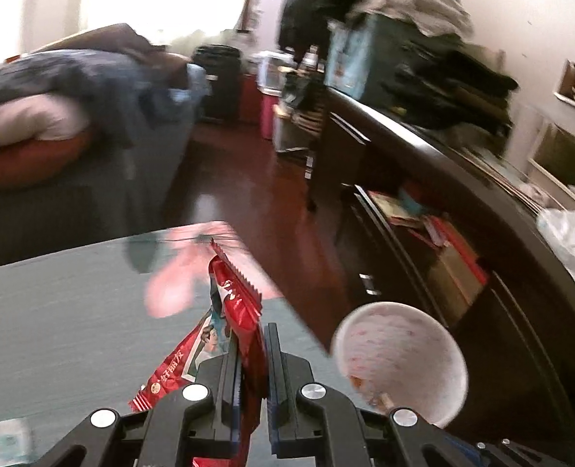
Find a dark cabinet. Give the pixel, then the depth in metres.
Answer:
[452, 176], 0.528 metres

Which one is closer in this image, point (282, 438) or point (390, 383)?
point (282, 438)

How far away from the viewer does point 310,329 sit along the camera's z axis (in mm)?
959

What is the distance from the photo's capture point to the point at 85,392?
0.565 ft

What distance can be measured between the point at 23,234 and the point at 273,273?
884 mm

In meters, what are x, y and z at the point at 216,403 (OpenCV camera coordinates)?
(-0.017, 0.043, 0.066)

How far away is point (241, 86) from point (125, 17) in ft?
4.612

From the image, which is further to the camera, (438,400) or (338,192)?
(338,192)

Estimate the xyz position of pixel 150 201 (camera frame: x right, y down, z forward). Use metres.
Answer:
(-0.413, -0.102, 0.841)

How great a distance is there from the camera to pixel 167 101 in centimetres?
76.9

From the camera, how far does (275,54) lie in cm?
201.6

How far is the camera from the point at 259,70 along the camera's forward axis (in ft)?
7.307

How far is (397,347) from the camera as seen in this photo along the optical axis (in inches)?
19.28

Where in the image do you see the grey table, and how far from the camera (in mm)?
(37, 350), 183 mm

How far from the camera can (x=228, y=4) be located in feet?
7.134

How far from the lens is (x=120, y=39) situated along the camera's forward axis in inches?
17.95

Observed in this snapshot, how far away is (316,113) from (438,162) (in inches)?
48.28

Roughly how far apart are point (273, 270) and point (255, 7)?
2.568m

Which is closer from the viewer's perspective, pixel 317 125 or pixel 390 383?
pixel 390 383

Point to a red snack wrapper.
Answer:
[236, 306]
